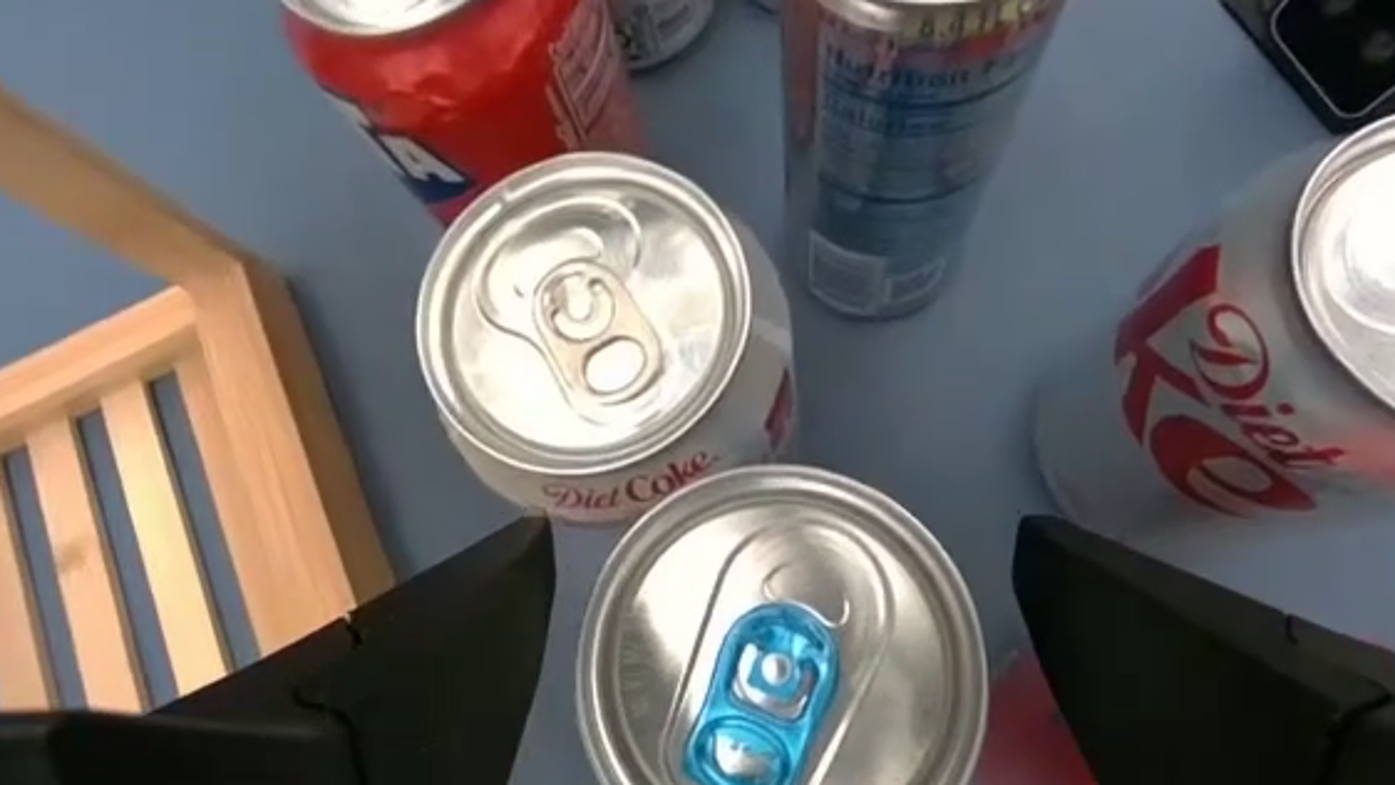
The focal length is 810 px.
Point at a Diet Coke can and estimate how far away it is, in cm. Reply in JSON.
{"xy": [609, 331], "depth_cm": 12.6}
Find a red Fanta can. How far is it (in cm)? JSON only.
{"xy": [445, 58], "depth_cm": 15.3}
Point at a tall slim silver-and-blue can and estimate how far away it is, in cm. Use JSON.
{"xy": [917, 120], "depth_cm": 15.0}
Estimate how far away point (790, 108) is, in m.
0.174
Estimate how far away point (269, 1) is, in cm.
31.1
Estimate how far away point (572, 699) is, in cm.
22.6
